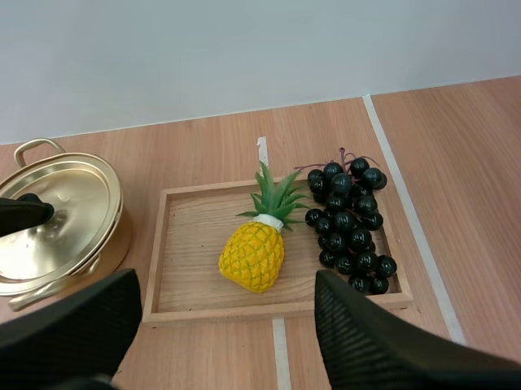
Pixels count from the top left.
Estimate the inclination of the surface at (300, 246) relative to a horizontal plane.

1 deg

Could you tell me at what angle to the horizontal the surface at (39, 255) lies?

7 deg

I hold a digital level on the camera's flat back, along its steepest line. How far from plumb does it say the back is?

56 deg

